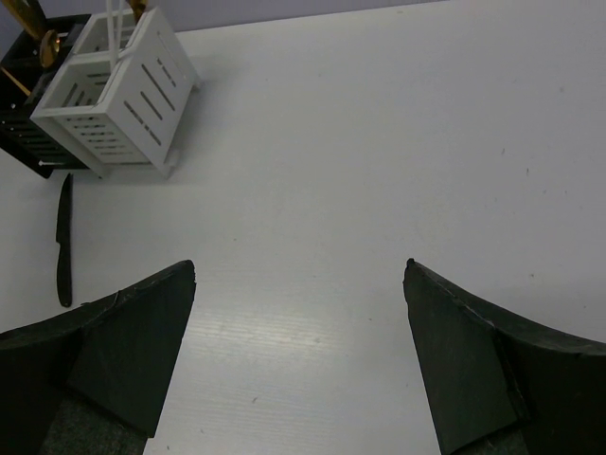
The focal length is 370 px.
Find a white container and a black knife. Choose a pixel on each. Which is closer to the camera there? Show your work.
White container: pixel (116, 118), depth ≈ 41.6 cm
Black knife: pixel (63, 217), depth ≈ 51.6 cm
Compare the depths: 41.6 < 51.6
Closer to the camera: white container
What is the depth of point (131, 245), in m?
0.474
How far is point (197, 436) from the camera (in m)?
0.355
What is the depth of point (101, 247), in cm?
48.1
